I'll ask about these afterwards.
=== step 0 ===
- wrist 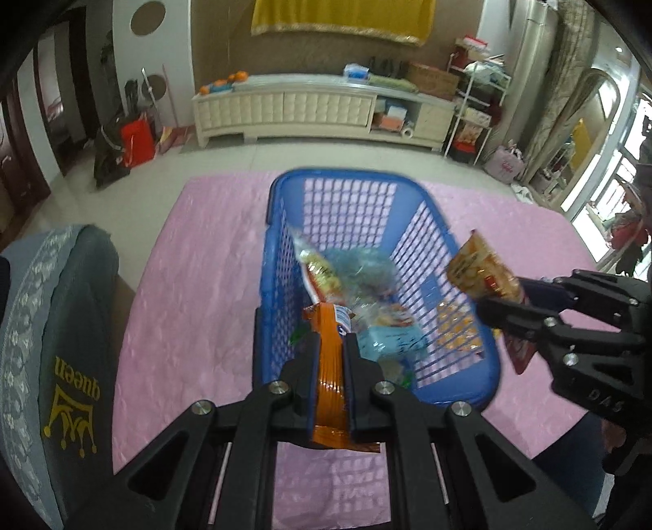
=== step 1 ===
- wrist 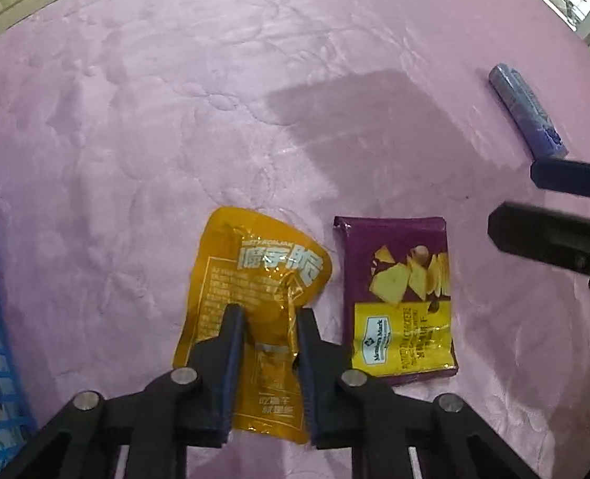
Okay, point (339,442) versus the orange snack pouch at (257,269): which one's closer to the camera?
point (339,442)
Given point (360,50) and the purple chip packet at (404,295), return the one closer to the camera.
the purple chip packet at (404,295)
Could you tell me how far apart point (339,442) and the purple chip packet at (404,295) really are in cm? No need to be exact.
6 centimeters
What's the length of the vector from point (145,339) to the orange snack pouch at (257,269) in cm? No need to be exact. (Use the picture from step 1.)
5 centimeters
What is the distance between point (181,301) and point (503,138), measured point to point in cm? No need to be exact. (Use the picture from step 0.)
209 centimeters
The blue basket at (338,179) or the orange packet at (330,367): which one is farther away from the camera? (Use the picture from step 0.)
the blue basket
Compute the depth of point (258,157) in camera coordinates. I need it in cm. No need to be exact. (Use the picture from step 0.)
128 centimeters
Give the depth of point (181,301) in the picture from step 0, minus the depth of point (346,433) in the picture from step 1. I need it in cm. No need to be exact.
22 centimeters
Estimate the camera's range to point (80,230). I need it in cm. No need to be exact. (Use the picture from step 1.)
11 centimeters
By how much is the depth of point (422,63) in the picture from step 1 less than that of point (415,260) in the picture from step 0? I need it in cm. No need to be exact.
11 centimeters
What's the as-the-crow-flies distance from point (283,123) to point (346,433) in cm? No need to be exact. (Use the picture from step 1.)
13 centimeters
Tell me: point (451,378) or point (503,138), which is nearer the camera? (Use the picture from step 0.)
point (451,378)
